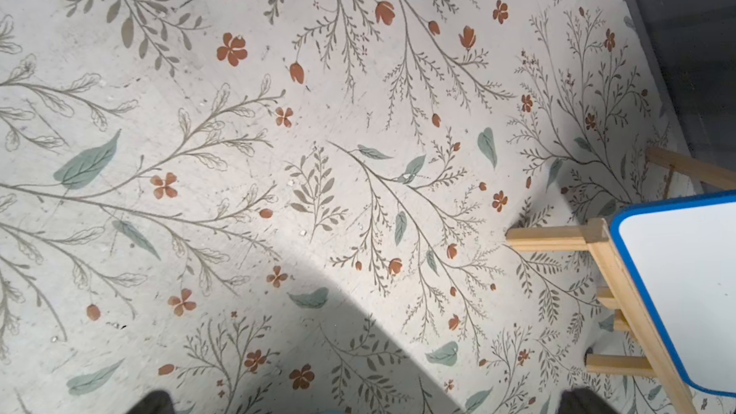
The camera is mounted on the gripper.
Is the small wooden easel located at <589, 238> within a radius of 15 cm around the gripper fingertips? no
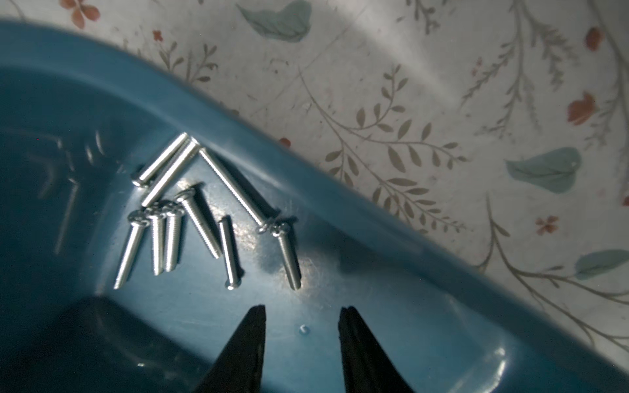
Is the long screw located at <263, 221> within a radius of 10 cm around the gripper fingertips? yes
